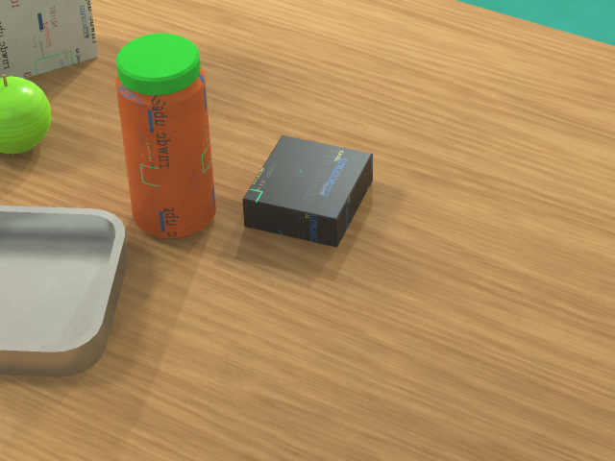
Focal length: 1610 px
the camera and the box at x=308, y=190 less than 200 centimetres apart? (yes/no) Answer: Yes
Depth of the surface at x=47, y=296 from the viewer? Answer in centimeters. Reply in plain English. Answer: I'd estimate 114 centimetres.
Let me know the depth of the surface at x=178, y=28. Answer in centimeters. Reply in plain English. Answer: Estimated at 140 centimetres.
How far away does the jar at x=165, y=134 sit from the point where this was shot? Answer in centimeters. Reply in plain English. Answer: 112 centimetres, roughly.
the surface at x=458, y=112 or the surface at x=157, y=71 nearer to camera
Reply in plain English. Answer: Pretty sure it's the surface at x=157, y=71.
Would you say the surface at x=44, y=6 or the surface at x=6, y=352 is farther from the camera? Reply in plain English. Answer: the surface at x=44, y=6
